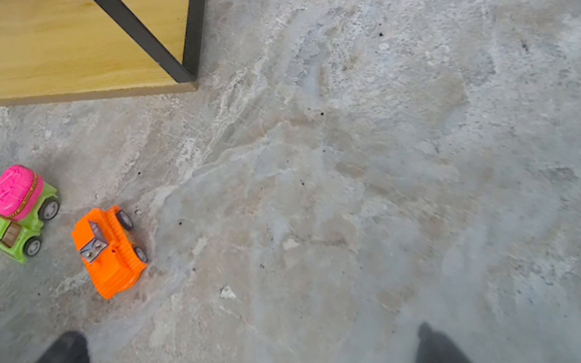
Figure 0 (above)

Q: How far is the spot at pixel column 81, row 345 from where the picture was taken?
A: Relative to the camera, the spot at pixel column 81, row 345 sits at a depth of 9.6 centimetres.
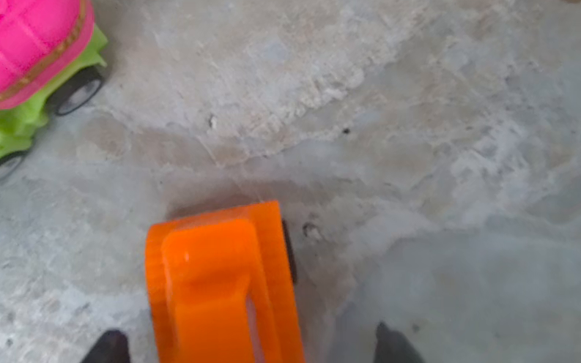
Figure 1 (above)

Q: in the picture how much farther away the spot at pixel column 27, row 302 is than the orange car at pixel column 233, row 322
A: From the viewpoint, the spot at pixel column 27, row 302 is farther than the orange car at pixel column 233, row 322 by approximately 3.0 centimetres.
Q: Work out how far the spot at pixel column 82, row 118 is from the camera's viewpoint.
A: The spot at pixel column 82, row 118 has a depth from the camera of 11.4 centimetres.
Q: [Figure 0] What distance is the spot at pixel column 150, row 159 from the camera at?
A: The distance from the camera to the spot at pixel column 150, row 159 is 31.6 centimetres.
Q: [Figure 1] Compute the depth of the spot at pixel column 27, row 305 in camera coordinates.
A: The spot at pixel column 27, row 305 has a depth from the camera of 11.7 centimetres.
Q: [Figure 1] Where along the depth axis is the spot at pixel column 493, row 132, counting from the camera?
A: Looking through the camera, the spot at pixel column 493, row 132 is about 12.1 centimetres away.
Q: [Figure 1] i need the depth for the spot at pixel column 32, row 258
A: The camera is separated from the spot at pixel column 32, row 258 by 11.6 centimetres.
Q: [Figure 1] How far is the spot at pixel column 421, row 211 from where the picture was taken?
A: The camera is separated from the spot at pixel column 421, row 211 by 12.2 centimetres.
